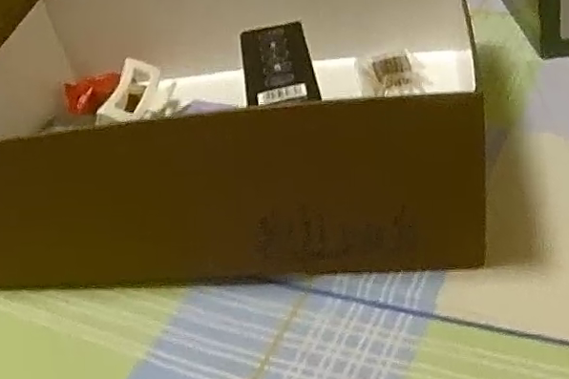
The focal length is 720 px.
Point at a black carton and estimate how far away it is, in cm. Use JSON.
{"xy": [282, 67], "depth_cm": 43.3}
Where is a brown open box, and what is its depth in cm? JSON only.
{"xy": [229, 215], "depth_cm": 39.1}
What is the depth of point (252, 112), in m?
0.34
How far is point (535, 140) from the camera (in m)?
0.46
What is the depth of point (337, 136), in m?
0.34
